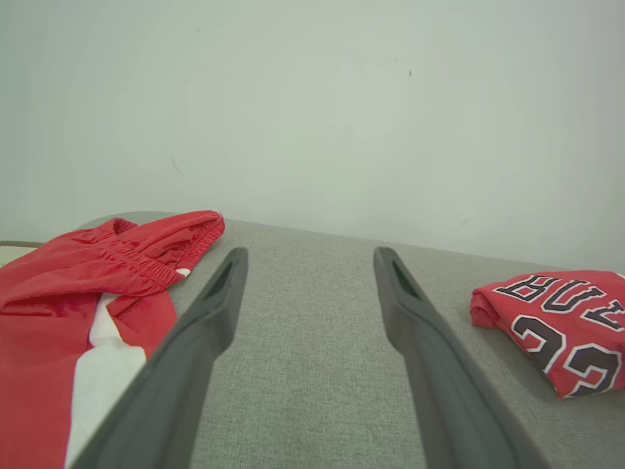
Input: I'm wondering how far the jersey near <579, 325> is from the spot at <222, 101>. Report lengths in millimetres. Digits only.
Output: 549
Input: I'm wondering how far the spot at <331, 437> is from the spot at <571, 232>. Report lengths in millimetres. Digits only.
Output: 678
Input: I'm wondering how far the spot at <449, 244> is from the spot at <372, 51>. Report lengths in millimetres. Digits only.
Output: 387
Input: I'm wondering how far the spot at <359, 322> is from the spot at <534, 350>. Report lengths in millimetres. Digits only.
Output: 132
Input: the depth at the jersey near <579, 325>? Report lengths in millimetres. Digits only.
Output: 237
